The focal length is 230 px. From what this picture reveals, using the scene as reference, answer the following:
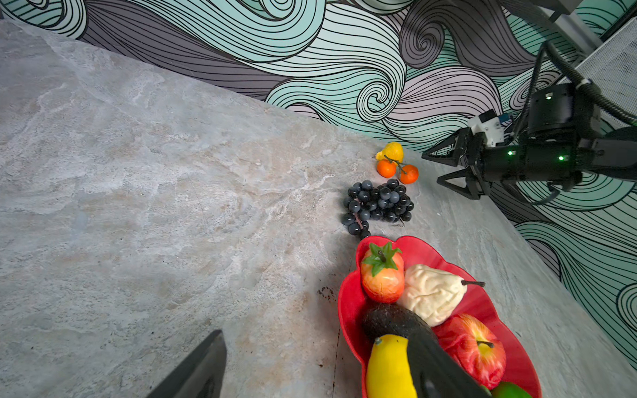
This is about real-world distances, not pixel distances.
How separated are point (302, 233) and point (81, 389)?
0.778ft

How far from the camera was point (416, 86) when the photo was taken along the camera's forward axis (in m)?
0.615

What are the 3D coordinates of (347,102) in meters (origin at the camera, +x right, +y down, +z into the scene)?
(0.074, -0.235, 0.607)

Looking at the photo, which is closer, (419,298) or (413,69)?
(419,298)

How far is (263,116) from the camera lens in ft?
1.608

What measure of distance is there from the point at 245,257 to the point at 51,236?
0.569 feet

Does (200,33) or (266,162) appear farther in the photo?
(200,33)

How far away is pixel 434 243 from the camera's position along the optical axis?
44.4 cm

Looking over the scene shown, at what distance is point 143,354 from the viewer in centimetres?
18.2

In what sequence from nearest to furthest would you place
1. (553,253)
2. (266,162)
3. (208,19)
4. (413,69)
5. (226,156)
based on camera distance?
(226,156) → (266,162) → (208,19) → (413,69) → (553,253)

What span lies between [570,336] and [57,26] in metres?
1.062

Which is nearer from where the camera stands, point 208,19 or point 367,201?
point 367,201

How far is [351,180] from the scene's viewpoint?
0.469 m

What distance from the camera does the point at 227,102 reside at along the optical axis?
0.467 m

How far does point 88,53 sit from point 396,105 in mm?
654

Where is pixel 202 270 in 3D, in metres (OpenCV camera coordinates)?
(-0.124, 0.071, 0.242)

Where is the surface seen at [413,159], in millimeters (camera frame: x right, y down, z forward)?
(275, -107, 672)

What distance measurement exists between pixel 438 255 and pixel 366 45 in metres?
0.451

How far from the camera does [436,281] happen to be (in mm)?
261

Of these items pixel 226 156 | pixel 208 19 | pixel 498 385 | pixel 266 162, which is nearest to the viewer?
pixel 498 385

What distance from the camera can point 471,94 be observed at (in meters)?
0.656

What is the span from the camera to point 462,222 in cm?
54.4

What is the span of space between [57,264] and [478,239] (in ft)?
2.238
